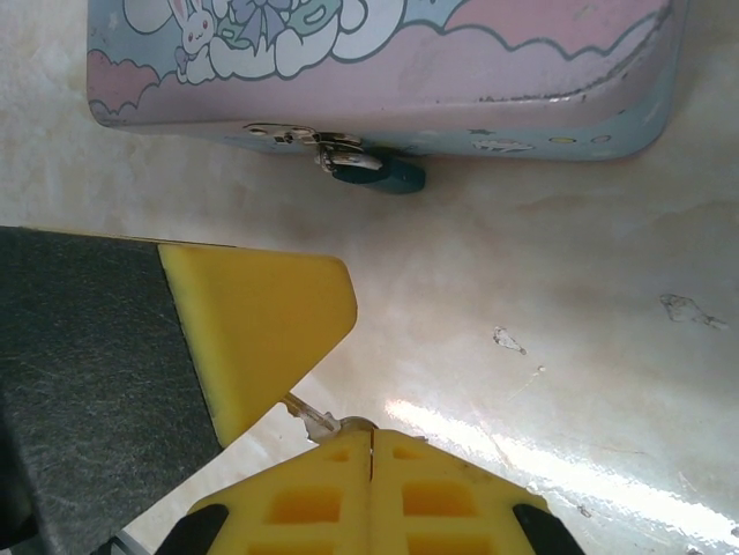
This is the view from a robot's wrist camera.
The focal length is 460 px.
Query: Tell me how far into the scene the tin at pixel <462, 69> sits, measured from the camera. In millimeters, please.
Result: 81
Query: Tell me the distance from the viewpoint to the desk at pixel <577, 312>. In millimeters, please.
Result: 141
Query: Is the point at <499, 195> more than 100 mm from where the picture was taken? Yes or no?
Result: yes
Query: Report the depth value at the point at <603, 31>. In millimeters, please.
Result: 68
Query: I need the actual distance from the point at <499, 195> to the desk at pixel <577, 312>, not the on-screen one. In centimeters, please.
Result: 4.6
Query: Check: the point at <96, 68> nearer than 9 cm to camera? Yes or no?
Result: no
